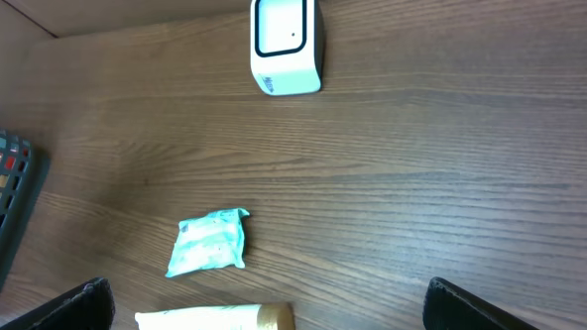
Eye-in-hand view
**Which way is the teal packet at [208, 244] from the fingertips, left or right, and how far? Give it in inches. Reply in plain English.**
The left/right gap between the gripper fingers and the teal packet at [208, 244] measures 3.0 inches left.

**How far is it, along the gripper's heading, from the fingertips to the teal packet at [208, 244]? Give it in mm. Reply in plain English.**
Counting only the direction the gripper points, the teal packet at [208, 244] is ahead of the jaw tips by 272 millimetres.

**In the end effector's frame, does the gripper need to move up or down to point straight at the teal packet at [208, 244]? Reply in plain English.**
To aim directly at the teal packet at [208, 244], the end effector must shift, in its own frame, down.

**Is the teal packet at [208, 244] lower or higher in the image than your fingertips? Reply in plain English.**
The teal packet at [208, 244] is higher in the image.

